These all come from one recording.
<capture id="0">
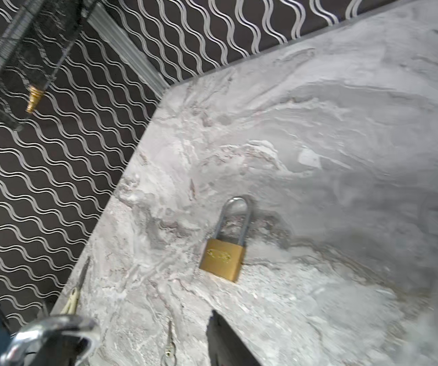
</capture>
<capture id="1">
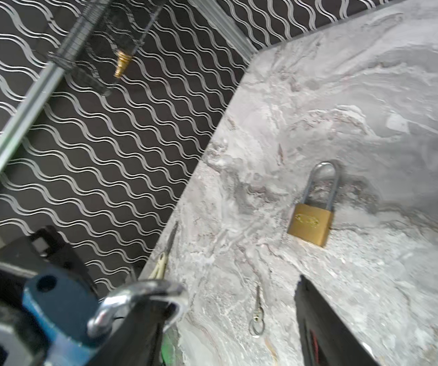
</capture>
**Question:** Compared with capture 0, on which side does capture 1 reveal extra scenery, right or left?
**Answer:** Left.

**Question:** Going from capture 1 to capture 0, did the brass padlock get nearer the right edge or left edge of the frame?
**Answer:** Left edge.

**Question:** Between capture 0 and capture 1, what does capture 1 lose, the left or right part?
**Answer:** Right.

